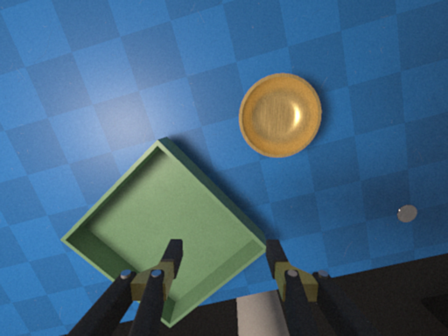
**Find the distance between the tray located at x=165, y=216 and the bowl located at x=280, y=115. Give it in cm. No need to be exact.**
18 cm.

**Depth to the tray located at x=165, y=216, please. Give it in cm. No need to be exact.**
26 cm.

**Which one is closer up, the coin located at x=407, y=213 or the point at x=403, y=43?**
The point at x=403, y=43.

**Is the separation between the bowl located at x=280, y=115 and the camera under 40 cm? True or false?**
True.

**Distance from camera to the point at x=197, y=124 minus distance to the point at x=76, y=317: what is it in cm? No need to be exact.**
-7 cm.

